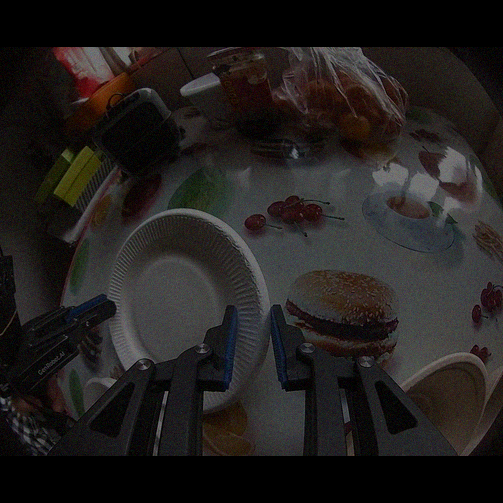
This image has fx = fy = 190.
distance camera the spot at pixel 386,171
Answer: 156 millimetres
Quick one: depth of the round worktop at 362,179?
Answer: 160 millimetres
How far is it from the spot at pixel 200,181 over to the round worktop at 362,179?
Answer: 181 millimetres
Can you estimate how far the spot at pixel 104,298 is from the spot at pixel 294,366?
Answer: 195 millimetres
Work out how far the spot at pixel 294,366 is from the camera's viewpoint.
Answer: 72 millimetres
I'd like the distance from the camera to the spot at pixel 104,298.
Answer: 161 millimetres
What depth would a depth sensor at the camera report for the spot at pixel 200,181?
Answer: 215 millimetres
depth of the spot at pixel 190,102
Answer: 374 millimetres
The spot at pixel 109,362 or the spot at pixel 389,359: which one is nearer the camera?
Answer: the spot at pixel 389,359
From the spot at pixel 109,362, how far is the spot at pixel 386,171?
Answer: 386 millimetres
